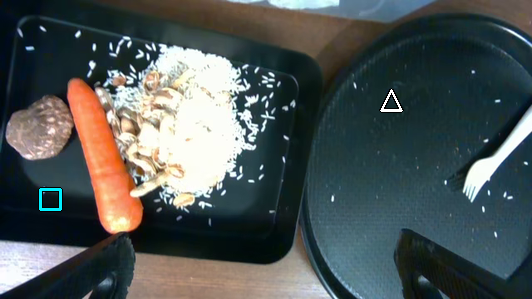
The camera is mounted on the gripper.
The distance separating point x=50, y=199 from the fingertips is 9 inches.
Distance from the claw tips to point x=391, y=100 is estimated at 10 inches.
